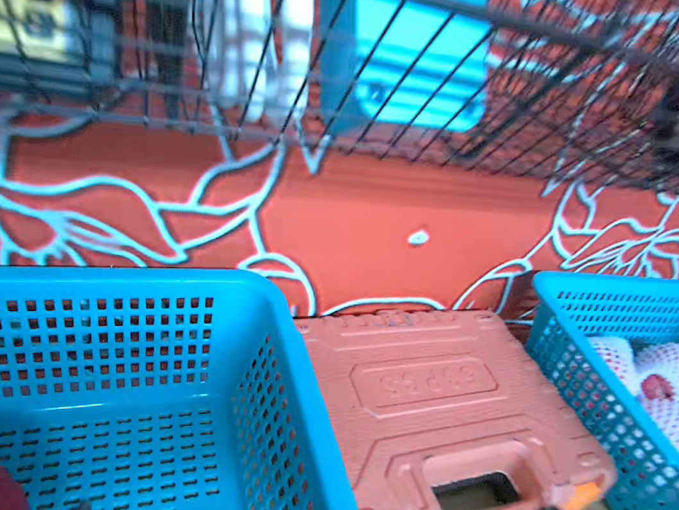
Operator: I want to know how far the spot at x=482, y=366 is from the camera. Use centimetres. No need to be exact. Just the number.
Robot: 41
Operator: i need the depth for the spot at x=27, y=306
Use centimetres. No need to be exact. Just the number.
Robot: 27
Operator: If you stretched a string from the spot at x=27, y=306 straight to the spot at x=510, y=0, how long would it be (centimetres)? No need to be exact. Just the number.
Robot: 37
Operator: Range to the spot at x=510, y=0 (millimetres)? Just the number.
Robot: 293
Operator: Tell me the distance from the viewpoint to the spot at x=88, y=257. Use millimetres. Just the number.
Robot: 302
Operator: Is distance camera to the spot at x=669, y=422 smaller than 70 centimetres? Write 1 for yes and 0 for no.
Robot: 1
